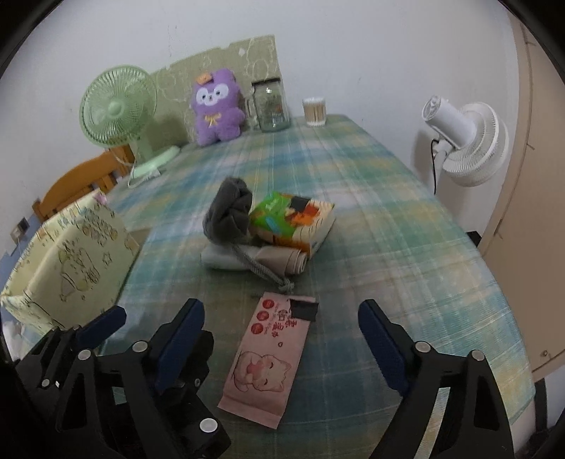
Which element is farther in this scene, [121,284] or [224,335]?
[121,284]

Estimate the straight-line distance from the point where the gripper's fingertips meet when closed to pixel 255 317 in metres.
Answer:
0.028

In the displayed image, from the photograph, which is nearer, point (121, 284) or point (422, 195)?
point (121, 284)

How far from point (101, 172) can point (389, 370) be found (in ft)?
3.175

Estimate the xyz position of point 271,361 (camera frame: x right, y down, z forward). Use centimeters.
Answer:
(-0.6, 7.2, 11.9)

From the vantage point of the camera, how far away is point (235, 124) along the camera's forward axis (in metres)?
0.496

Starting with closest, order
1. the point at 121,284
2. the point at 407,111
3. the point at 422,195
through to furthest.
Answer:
the point at 121,284 < the point at 422,195 < the point at 407,111

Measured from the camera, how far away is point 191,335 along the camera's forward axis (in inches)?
3.64

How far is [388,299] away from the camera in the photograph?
0.143m

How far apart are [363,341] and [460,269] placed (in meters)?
0.112

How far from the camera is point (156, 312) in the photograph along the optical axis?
0.169m

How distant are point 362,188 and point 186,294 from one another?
0.749ft

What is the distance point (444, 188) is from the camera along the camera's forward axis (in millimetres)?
717

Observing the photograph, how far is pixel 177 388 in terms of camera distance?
76 mm

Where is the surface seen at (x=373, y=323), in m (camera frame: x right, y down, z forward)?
(0.041, 0.036, 0.085)

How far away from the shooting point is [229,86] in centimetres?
44.8

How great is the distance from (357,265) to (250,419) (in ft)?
0.456

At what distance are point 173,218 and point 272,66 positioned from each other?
0.506 m

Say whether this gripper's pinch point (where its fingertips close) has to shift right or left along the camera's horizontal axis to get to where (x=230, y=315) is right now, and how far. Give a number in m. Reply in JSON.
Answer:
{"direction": "left", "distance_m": 0.040}

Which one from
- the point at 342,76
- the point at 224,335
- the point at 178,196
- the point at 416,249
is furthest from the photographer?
the point at 342,76

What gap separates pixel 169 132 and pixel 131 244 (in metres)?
0.531

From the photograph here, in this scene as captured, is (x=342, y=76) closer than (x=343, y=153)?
No

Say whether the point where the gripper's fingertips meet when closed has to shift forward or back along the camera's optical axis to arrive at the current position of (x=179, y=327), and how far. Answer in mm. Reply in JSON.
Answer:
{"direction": "back", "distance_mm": 47}

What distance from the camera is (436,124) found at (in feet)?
1.322

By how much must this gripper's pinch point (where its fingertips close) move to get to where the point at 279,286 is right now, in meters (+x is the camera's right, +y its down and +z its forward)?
(-0.002, -0.003, 0.035)

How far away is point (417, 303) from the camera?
13.4cm

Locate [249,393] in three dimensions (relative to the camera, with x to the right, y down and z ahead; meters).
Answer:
(-0.018, 0.090, 0.106)
